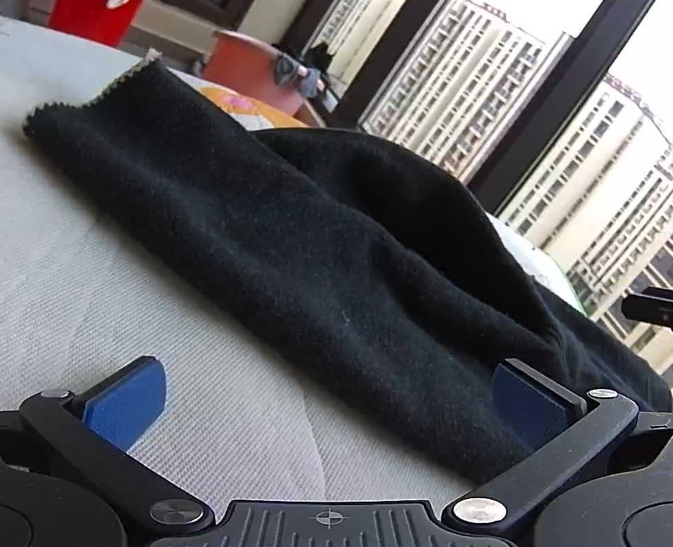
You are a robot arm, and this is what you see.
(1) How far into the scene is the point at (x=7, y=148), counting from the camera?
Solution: 7.6 inches.
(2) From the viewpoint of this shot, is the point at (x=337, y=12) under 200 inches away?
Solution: Yes.
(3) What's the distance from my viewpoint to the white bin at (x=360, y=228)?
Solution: I don't see any white bin in this image.
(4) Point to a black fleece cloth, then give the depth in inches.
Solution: (x=298, y=231), 9.5 inches
